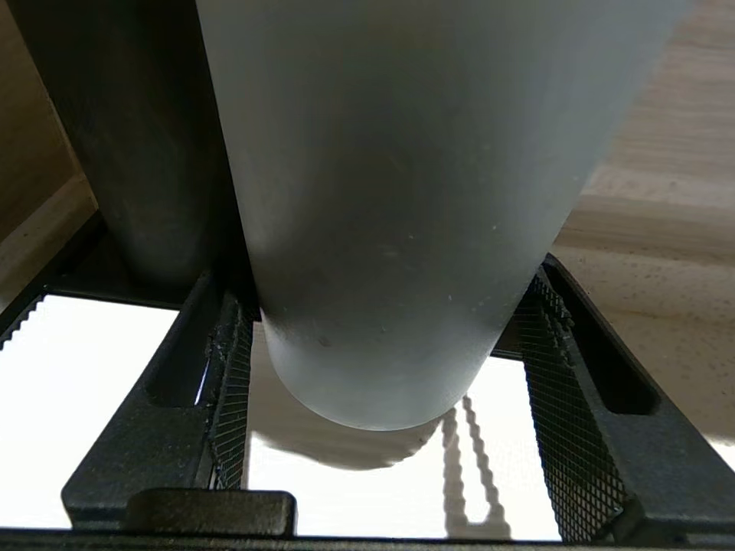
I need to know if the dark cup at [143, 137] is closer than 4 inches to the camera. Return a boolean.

False

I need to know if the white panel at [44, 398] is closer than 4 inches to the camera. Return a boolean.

False

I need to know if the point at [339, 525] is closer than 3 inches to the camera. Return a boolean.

False

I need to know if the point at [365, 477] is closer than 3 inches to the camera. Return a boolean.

False

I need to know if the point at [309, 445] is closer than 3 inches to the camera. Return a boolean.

False

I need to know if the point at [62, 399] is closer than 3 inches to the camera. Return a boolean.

False

